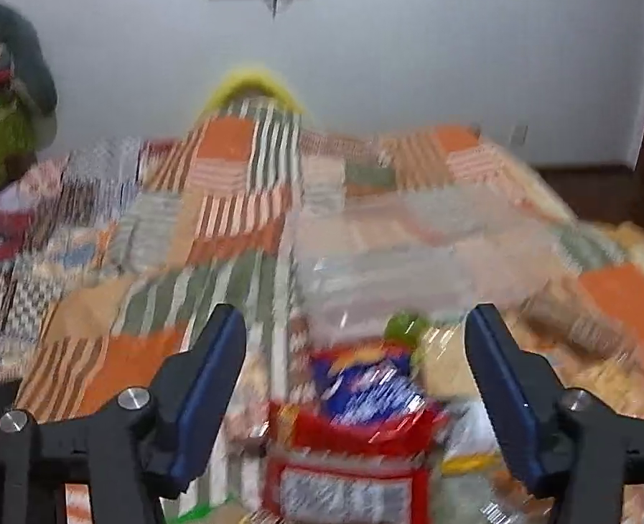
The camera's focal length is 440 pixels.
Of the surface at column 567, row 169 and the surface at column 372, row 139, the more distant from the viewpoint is the surface at column 567, row 169.
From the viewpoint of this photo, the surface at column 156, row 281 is 52.8 centimetres away.
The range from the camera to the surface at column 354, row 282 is 48.7 centimetres.
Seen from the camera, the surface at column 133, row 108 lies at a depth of 162.2 centimetres.
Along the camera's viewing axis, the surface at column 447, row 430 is 28.8 centimetres out.
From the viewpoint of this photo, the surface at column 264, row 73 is 163.0 centimetres away.
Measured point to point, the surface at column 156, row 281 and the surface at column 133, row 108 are 139.2 centimetres apart.
